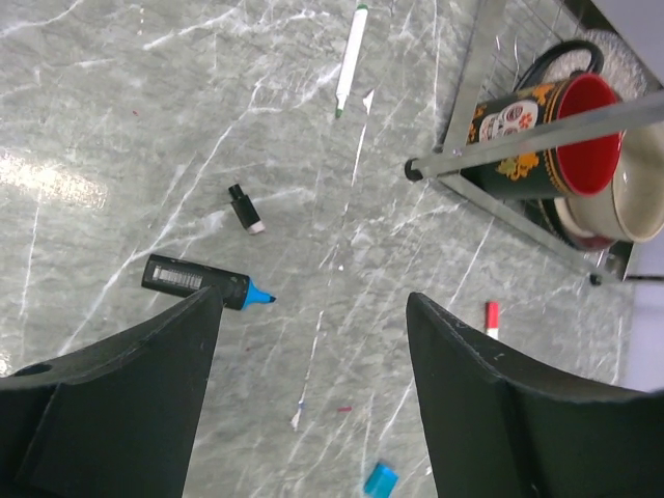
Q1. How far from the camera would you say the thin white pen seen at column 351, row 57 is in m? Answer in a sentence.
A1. The thin white pen seen at column 351, row 57 lies at roughly 0.373 m from the camera.

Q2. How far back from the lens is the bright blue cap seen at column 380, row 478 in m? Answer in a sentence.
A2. From where the picture was taken, the bright blue cap seen at column 380, row 478 is about 0.383 m away.

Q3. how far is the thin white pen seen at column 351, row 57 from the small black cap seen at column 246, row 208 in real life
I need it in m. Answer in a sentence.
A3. The small black cap seen at column 246, row 208 and the thin white pen seen at column 351, row 57 are 0.179 m apart.

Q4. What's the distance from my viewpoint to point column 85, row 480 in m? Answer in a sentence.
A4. Along the camera's viewing axis, point column 85, row 480 is 0.073 m out.

